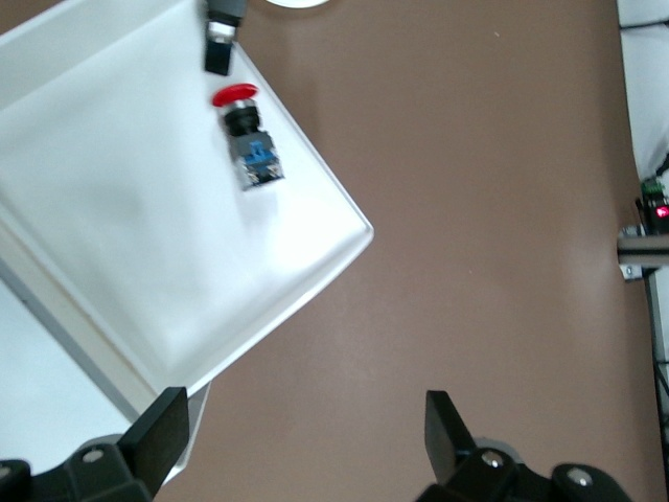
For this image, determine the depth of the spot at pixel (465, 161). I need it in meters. Roughly 0.539 m.
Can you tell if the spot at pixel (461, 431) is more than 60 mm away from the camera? yes
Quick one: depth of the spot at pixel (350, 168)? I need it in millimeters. Close to 510 mm.
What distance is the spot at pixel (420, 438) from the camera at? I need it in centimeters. The depth is 52.7 cm.
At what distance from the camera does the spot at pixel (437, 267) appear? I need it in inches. Maybe 20.9 in.
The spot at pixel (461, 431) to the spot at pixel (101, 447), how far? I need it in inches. Around 4.0 in, point to point.
